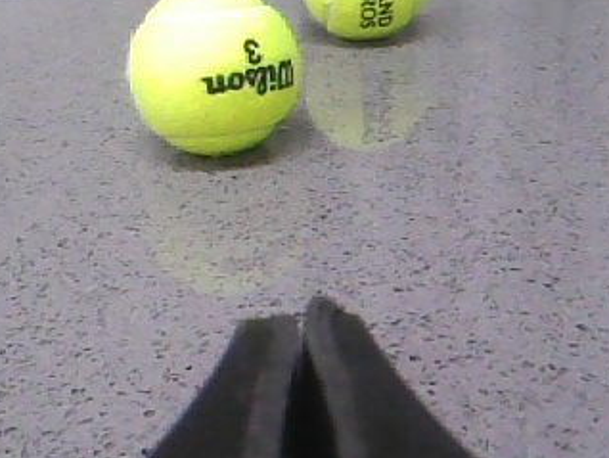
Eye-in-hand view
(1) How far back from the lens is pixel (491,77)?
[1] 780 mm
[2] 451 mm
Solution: 2
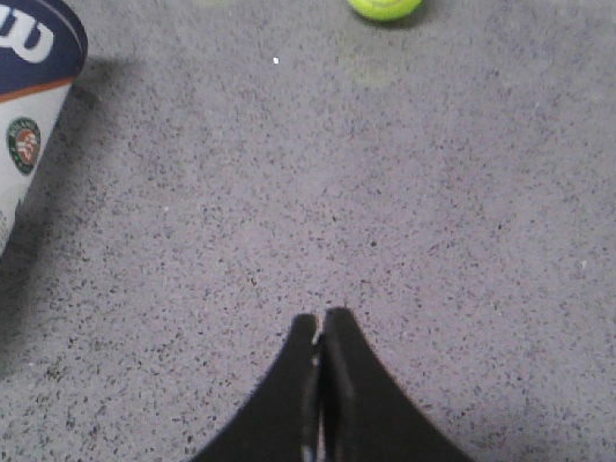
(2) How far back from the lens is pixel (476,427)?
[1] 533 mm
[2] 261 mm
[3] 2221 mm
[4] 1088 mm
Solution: 2
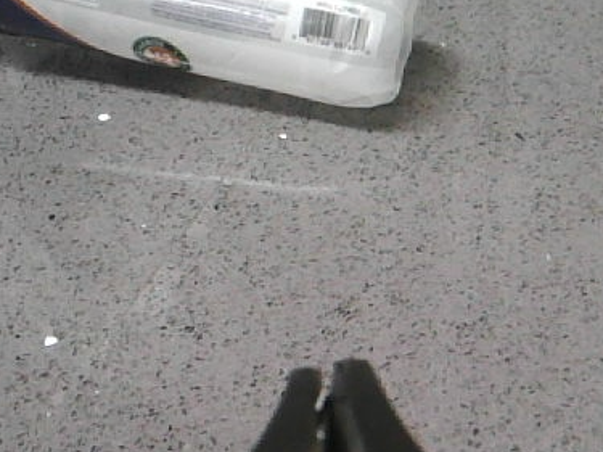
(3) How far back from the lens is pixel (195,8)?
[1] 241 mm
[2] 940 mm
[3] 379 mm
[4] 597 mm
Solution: 3
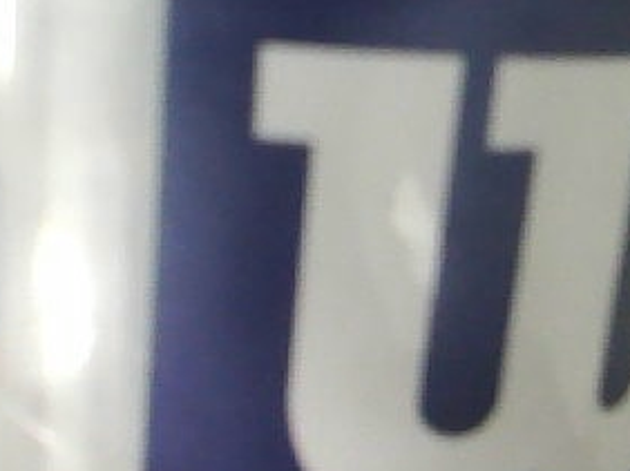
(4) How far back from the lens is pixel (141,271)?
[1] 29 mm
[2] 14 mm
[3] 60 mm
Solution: 3
